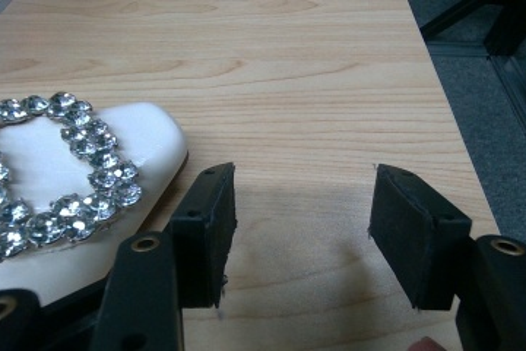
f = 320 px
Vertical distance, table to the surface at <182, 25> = 0 millimetres
